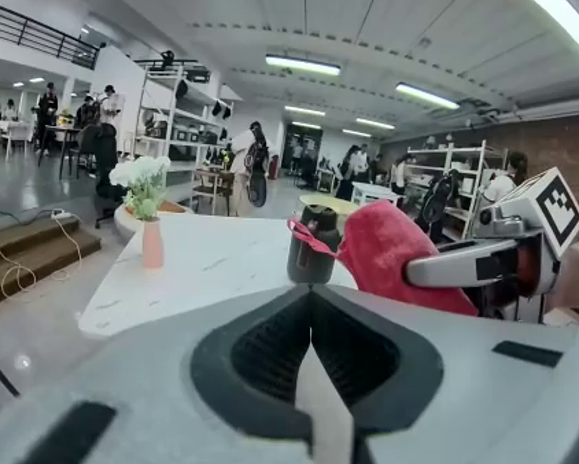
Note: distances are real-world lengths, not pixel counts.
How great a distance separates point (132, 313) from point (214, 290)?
0.197 m

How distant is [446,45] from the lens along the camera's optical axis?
58.97 inches

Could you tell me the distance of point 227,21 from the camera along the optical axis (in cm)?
199.9

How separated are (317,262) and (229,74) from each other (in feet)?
18.258

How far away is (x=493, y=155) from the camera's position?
2.498 meters

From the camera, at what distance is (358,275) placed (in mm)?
193

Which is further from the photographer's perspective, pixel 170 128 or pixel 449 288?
pixel 170 128

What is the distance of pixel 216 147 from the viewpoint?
366.3 centimetres

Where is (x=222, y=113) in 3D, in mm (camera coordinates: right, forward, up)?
(-1349, 3510, 2240)

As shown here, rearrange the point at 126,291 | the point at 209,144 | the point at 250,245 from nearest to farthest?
the point at 126,291 < the point at 250,245 < the point at 209,144

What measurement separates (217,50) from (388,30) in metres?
3.211

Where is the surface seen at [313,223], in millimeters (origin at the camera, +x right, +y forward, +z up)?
(59, 515, 21)

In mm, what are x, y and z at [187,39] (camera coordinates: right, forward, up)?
(-1778, 2276, 2980)

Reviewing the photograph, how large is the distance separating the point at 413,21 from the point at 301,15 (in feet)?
4.627

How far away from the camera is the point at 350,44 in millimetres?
2131

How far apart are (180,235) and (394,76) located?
4.135 m

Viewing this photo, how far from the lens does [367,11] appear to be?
1.384m

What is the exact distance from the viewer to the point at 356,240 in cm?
18.9

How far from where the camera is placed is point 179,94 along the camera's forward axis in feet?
6.859

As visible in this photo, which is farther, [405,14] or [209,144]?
[209,144]

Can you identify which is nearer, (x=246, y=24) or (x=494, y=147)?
(x=246, y=24)

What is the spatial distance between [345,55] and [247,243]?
3.112 m

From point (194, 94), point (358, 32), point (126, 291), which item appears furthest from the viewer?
point (194, 94)
